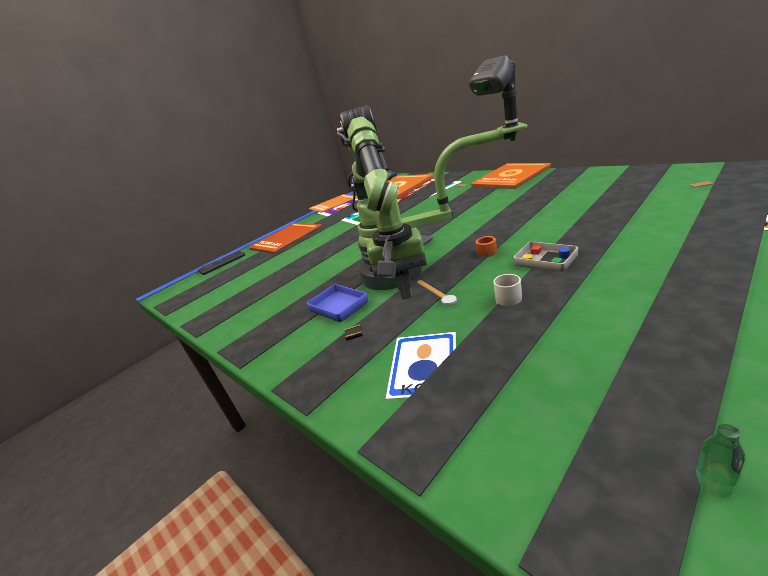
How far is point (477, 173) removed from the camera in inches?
72.96

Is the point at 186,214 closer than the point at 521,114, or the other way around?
the point at 521,114

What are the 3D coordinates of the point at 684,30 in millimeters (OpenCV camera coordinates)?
(1261, -1081, 1602)

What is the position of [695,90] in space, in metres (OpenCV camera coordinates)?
(1.364, -0.865, 1.671)

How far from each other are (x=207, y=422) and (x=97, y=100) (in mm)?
1933

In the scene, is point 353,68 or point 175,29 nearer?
point 175,29

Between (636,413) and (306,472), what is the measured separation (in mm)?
1287

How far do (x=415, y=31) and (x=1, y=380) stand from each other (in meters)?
3.15

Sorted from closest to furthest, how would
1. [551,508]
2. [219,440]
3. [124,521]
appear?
[551,508] < [124,521] < [219,440]

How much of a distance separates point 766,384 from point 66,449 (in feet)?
8.90

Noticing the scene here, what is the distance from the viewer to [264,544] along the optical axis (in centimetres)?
123.4

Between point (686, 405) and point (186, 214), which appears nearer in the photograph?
point (686, 405)

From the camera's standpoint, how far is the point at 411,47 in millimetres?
2461

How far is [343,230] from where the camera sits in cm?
159.3

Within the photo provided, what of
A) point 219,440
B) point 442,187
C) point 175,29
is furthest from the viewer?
point 175,29

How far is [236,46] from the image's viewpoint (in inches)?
105.41

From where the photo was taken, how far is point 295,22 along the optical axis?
295.1 cm

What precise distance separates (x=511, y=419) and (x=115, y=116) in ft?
8.99

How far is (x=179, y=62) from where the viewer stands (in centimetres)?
245.0

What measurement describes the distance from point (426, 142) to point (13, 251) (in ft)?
8.38

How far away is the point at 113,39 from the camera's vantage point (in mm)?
2198

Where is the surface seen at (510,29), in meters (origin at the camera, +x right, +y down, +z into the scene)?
(0.674, -1.376, 2.032)

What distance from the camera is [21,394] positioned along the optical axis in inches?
86.15
